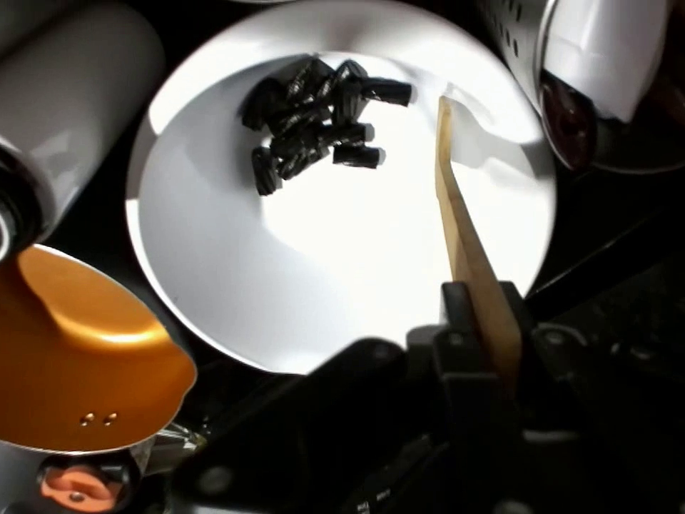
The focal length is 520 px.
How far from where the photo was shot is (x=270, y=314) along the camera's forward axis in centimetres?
43.8

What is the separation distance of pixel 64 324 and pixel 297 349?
0.28 metres

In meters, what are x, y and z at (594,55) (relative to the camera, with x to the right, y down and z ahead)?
(0.088, -0.070, 0.176)

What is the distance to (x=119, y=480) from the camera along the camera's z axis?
1.527ft

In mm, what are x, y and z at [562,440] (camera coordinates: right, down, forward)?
(40, 34, 93)

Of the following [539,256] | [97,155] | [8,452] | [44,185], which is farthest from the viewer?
[8,452]

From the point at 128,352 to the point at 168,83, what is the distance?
356mm

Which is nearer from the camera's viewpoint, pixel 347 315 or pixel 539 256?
pixel 539 256

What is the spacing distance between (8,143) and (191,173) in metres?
0.16

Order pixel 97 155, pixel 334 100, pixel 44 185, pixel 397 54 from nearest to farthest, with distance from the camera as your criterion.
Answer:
pixel 44 185
pixel 397 54
pixel 97 155
pixel 334 100

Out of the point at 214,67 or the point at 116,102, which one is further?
the point at 116,102

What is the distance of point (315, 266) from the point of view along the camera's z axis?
0.48 m

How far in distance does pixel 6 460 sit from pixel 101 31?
0.48 metres

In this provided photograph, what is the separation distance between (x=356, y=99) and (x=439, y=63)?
0.424ft

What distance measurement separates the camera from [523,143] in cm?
29.5

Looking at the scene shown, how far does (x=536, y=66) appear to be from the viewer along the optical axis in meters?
0.21

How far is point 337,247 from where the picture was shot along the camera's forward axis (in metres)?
0.48

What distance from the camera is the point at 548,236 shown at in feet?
1.11

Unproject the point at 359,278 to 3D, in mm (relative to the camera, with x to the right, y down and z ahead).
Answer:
(16, 19, 466)

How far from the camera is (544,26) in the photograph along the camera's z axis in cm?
20.0

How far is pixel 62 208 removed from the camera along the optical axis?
262mm

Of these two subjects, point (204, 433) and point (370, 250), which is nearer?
point (370, 250)

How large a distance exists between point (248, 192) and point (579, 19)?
0.32 metres
